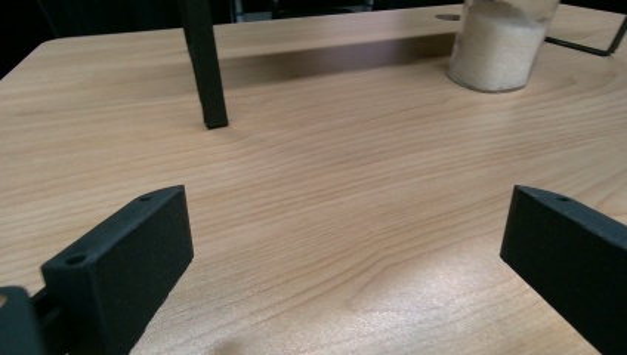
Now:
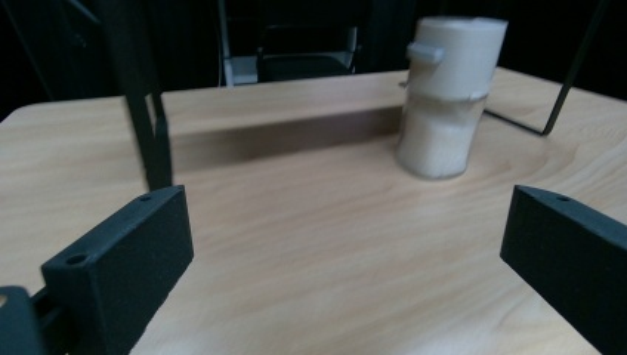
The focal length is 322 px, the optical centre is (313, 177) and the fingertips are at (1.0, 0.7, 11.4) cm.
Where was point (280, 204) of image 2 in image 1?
[333, 115]
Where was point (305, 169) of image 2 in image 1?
[353, 86]
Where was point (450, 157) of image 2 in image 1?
[513, 67]
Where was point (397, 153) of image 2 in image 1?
[448, 71]
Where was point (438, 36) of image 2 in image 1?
out of view
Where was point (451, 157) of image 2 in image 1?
[514, 67]
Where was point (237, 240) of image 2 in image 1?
[295, 143]
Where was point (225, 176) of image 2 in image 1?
[272, 91]
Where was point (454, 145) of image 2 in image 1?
[520, 52]
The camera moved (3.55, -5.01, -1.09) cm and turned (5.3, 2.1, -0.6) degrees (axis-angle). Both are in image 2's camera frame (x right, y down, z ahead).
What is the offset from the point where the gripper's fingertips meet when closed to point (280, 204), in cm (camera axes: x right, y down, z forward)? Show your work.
In image 1: (333, 115)
Lens distortion: small
With the camera's turn undone = (333, 115) rotated by (-5.3, -2.1, 0.6) degrees = (321, 146)
Parallax in y = 146 - 204 = -58 px
Pixels from centre = 146 - 177 = -31 px
Depth = (focal length × move down - pixels from centre × move ahead) / parallax = (322 × (-5.01) - (-31) × (-1.09)) / (-58) = (-1613.22 - 33.79) / (-58) = -1647.01 / (-58) = 28.4 cm
Right of the camera = (x - centre x) × depth / focal length = (280 - 313) × 28.4 / 322 = -2.9 cm
Down from the camera = (y - centre y) × depth / focal length = (204 - 177) × 28.4 / 322 = 2.4 cm
From the fingertips = (right, down, depth) - fingertips = (-2.9, 2.4, 28.4) - (1.0, 0.7, 11.4) = (-3.9, 1.7, 17.0) cm
Would closing now pinch that exact spot? no
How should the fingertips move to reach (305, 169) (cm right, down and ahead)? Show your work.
In image 1: (353, 86)
Lens distortion: small
With the camera's turn undone = (353, 86) rotated by (-5.3, -2.1, 0.6) degrees = (341, 118)
Parallax in y = 118 - 169 = -51 px
Pixels from centre = 118 - 177 = -59 px
Depth = (focal length × move down - pixels from centre × move ahead) / parallax = (322 × (-5.01) - (-59) × (-1.09)) / (-51) = (-1613.22 - 64.31) / (-51) = -1677.53 / (-51) = 32.9 cm
Right of the camera = (x - centre x) × depth / focal length = (305 - 313) × 32.9 / 322 = -0.8 cm
Down from the camera = (y - centre y) × depth / focal length = (169 - 177) × 32.9 / 322 = -0.8 cm
From the fingertips = (right, down, depth) - fingertips = (-0.8, -0.8, 32.9) - (1.0, 0.7, 11.4) = (-1.8, -1.5, 21.5) cm
Would closing now pinch that exact spot? no
